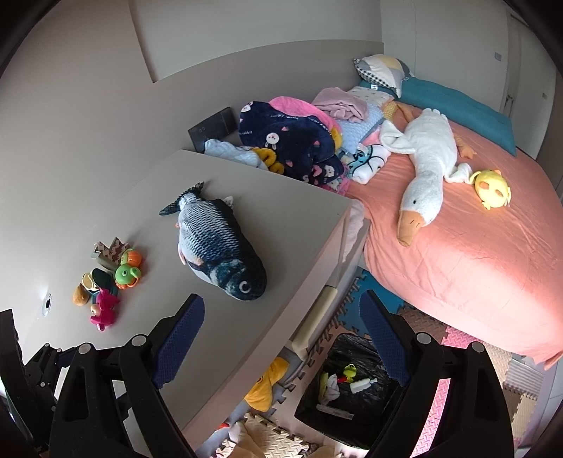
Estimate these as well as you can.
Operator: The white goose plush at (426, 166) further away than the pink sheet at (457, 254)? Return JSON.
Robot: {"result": true}
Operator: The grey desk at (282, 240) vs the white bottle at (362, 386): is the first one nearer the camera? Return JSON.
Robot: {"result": true}
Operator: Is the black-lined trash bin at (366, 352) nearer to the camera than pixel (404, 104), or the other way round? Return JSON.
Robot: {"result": "black-lined trash bin at (366, 352)"}
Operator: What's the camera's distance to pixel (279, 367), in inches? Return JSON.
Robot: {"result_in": 31.3}
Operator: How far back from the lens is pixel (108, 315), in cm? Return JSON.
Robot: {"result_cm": 23.0}
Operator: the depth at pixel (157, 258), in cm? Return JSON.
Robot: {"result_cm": 30.5}
